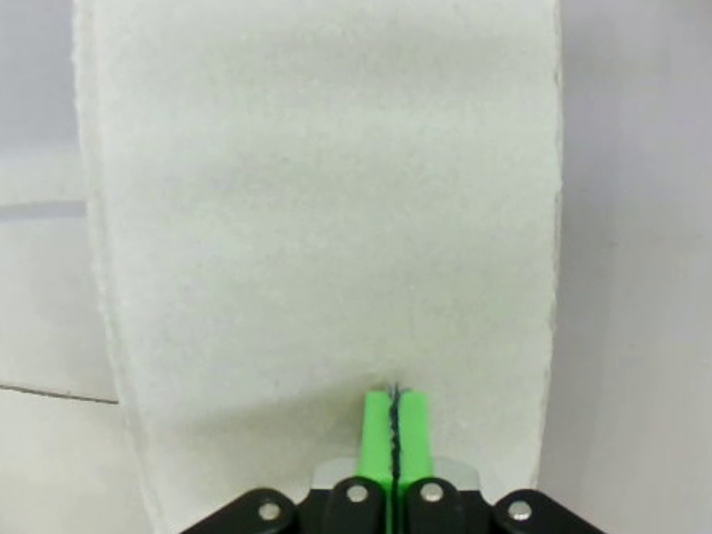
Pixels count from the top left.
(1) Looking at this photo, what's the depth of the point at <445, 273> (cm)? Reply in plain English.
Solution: 12.6 cm.
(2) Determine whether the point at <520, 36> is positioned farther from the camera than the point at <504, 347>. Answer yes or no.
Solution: No.
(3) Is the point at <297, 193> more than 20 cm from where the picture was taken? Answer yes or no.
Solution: No.
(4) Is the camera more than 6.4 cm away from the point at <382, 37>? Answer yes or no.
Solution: Yes.
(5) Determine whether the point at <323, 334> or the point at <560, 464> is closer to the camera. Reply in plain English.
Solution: It looks like the point at <323, 334> is nearer.
